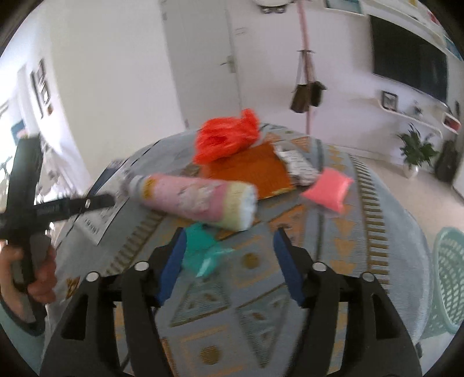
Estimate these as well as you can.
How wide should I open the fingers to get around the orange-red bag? Approximately 5.4 centimeters.
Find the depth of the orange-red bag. Approximately 22.1 centimeters.
